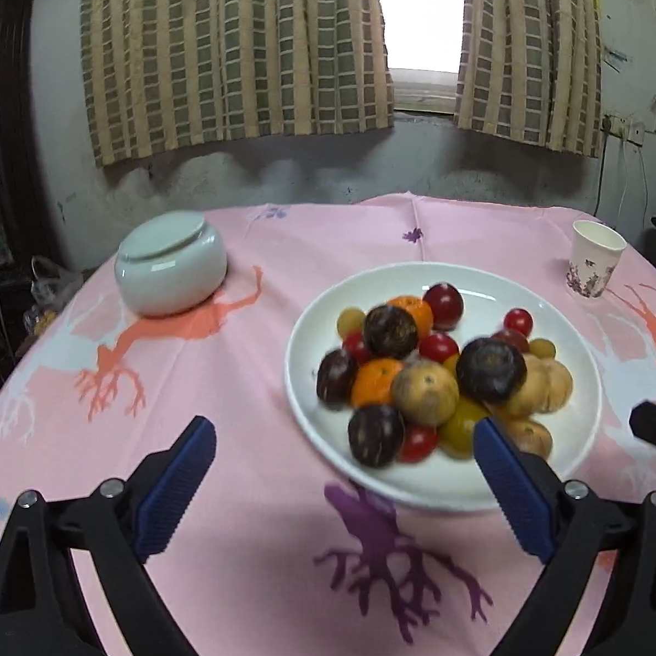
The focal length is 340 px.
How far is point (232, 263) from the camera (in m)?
0.400
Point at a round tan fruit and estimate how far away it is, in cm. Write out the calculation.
Location: (424, 388)
Edge pixels: (403, 414), (449, 372)
Size in the image = sqrt((449 - 403)**2 + (414 - 372)**2) = 62 px
True size ~ 3.7 cm
Depth = focal length * true size / size in the image = 340 * 3.7 / 62 = 20.3 cm
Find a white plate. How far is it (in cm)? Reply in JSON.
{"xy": [442, 483], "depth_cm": 19.2}
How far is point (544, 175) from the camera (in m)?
0.859
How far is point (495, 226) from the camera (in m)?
0.460
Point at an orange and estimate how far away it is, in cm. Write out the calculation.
Location: (414, 311)
Edge pixels: (400, 296), (431, 328)
Size in the image = sqrt((431 - 400)**2 + (328 - 296)**2) = 45 px
True size ~ 3.7 cm
Depth = focal length * true size / size in the image = 340 * 3.7 / 45 = 28.0 cm
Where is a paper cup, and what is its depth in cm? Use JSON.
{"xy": [598, 246], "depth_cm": 28.0}
